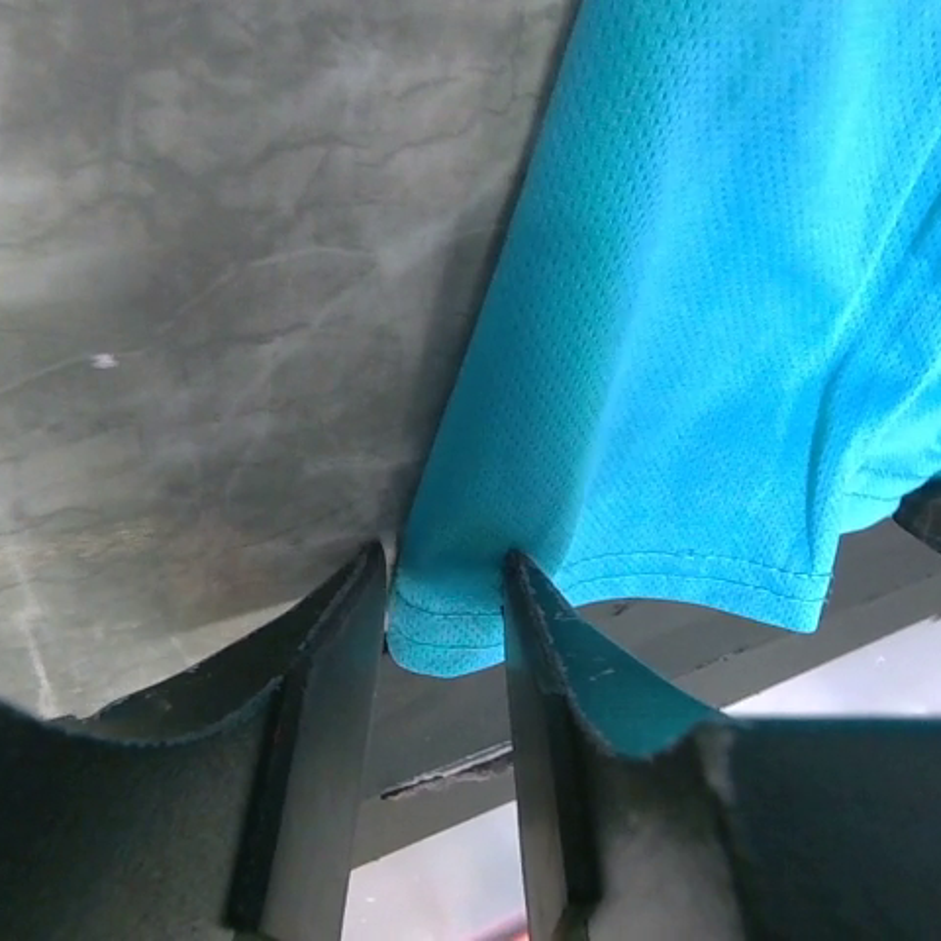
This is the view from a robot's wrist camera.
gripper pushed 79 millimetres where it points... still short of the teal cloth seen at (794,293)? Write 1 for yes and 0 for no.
0
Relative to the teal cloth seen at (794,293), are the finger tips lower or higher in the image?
Lower.
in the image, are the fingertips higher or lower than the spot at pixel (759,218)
Lower.
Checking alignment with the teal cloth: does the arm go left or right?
Right.
